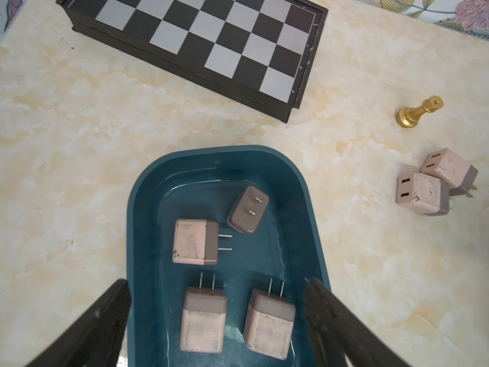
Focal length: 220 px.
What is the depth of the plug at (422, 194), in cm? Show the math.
Actual size: about 4.4 cm
Endpoints: (418, 212), (428, 175)
Apparent size = sqrt((428 - 418)^2 + (212 - 175)^2) = 38 px
Depth = focal length * actual size / apparent size = 220 * 4.4 / 38 = 25.5 cm
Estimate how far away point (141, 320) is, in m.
0.177
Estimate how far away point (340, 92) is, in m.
0.312
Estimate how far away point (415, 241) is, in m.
0.267
